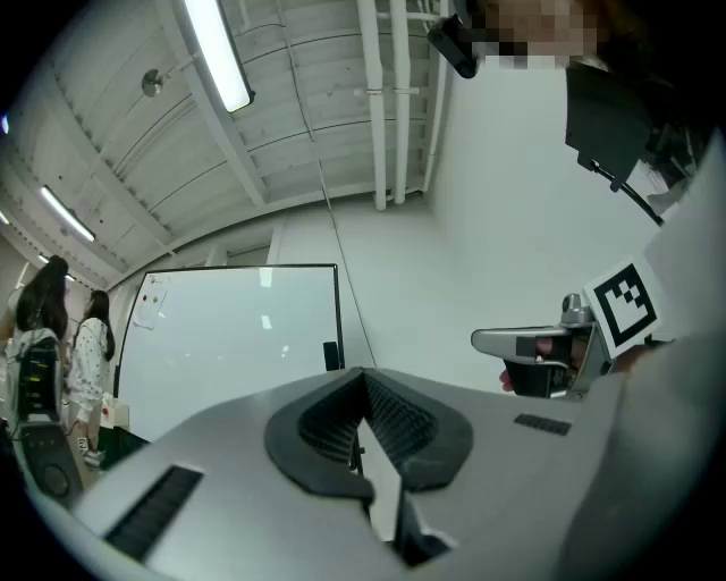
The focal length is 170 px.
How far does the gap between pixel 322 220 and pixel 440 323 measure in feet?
4.48

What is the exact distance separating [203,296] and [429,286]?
4.448 ft

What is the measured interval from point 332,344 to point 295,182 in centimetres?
166.0

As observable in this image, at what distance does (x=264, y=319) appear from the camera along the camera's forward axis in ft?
2.25

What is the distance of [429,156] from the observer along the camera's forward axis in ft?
3.62

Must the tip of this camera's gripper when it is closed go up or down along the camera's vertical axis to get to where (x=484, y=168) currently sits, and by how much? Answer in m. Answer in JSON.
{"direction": "up", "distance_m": 0.730}

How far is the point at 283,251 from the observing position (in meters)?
1.43

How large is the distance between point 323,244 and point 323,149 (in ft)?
2.95

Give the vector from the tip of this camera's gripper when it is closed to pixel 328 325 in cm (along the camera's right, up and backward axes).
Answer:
(-15.3, -11.1, -61.9)

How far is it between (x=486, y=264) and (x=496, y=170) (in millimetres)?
558

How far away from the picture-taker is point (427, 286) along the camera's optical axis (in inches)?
46.49

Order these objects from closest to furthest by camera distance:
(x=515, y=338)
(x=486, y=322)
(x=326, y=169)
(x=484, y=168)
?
(x=515, y=338) → (x=484, y=168) → (x=486, y=322) → (x=326, y=169)

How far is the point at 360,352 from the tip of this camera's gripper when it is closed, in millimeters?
946

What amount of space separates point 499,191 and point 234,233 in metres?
2.40

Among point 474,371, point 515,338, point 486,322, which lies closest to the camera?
point 515,338

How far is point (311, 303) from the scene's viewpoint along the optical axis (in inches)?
30.07

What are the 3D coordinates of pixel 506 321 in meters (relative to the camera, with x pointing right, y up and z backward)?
(0.839, -0.199, -0.813)

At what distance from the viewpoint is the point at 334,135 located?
3.940 feet

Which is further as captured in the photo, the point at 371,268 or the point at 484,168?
the point at 371,268

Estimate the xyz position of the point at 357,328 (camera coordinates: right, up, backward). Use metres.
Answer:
(-0.024, -0.260, -1.066)

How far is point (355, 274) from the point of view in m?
1.27

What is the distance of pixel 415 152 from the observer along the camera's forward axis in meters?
1.42

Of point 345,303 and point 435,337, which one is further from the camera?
point 345,303

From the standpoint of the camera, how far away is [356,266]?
1300 millimetres

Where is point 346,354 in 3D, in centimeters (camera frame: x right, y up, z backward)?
(-9.0, -40.4, -98.7)

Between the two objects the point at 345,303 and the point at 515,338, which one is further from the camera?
the point at 345,303

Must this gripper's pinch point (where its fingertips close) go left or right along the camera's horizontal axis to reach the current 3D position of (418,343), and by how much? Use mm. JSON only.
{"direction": "right", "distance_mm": 340}
